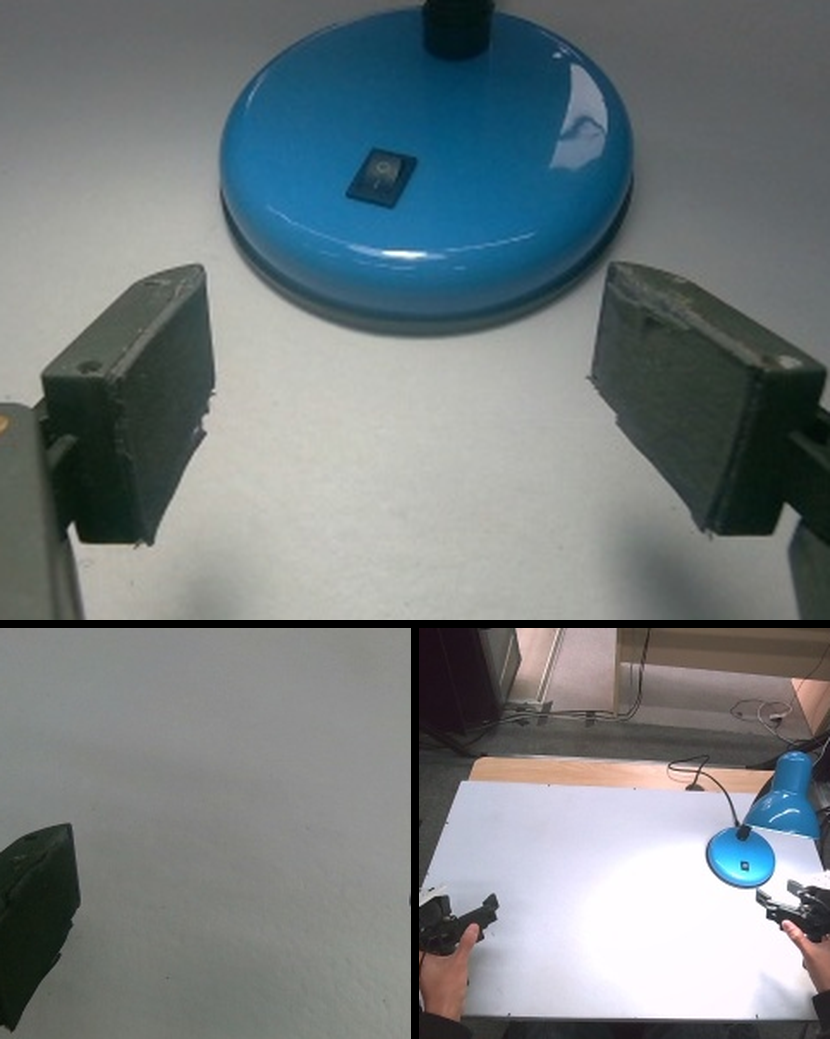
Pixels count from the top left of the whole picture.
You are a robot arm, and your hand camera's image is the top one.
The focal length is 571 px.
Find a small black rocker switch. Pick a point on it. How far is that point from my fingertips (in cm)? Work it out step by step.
Where the fingertips would meet: pixel (407, 339), depth ≈ 11.2 cm
Small black rocker switch: pixel (380, 176), depth ≈ 17.0 cm
Ahead = object depth − fingertip depth = 17.0 − 11.2 = 5.8 cm
Right of the fingertips ≈ -0.3 cm
Down from the fingertips ≈ -4.5 cm
Straight-line distance = √(ahead² + right² + down²) = √(5.8² + (-0.3)² + (-4.5)²) = 7.3 cm
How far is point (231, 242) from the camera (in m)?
0.196
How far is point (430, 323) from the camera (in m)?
0.168
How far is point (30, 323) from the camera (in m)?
0.183
